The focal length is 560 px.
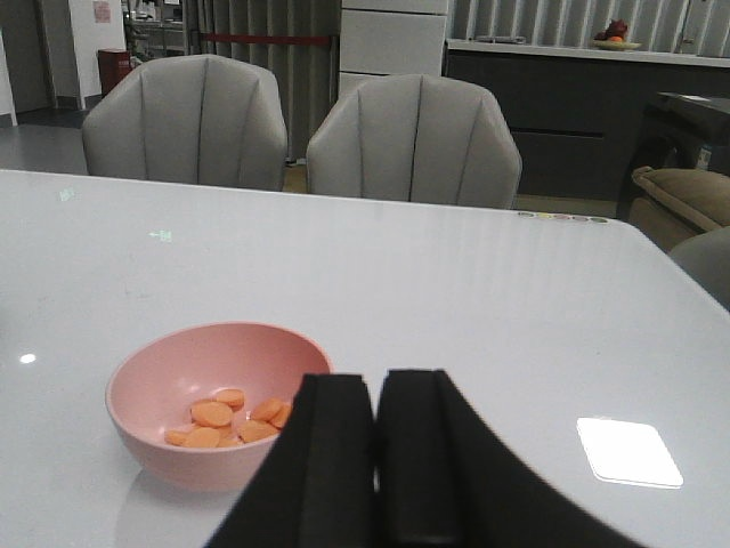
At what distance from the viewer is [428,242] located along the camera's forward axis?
2.457 ft

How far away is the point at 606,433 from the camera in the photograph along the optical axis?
41.1cm

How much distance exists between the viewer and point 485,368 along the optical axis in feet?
1.570

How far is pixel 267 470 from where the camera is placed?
3.34 inches

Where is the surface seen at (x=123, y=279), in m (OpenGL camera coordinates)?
(-0.251, -0.019, -0.596)

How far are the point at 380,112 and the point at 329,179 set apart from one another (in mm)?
206

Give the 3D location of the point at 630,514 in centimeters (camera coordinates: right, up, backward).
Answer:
(16.2, -15.3, -34.3)

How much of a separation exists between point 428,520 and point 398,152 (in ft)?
4.197

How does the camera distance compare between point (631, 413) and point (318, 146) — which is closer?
point (631, 413)

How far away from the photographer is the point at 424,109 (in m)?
1.312

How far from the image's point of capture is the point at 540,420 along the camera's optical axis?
0.420 m

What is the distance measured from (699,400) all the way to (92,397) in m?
0.471

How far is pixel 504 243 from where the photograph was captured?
0.760 m

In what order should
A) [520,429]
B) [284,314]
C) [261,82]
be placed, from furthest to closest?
[261,82] > [284,314] > [520,429]

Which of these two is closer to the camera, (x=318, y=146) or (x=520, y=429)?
(x=520, y=429)

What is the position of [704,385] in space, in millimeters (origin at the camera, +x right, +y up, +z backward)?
(289, -105, -477)

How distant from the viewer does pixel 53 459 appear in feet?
1.165

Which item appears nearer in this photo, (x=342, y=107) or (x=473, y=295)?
(x=473, y=295)

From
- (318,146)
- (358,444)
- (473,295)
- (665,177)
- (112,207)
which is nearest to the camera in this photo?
(358,444)

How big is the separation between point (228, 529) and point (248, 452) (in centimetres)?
24.5

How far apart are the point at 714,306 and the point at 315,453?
2.161 feet

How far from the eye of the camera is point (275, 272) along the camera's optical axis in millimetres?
634

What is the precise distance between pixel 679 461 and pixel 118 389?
371mm
